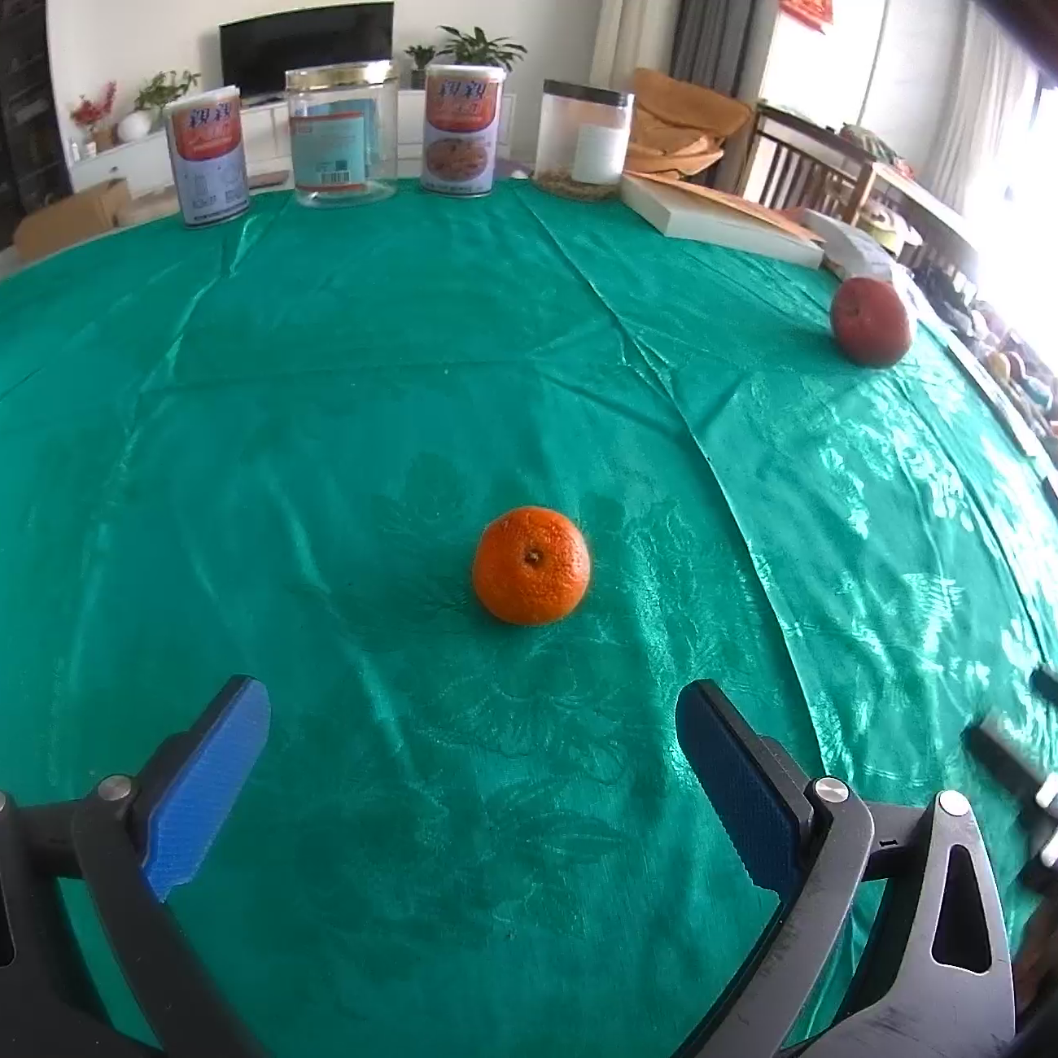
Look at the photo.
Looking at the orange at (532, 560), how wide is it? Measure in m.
0.032 m
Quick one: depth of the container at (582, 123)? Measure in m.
0.310 m
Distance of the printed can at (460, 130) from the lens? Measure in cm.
29.5 cm
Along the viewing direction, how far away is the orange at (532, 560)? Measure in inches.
5.1 in
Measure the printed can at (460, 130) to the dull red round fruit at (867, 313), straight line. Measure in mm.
325 mm
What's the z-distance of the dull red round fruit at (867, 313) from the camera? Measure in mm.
228 mm
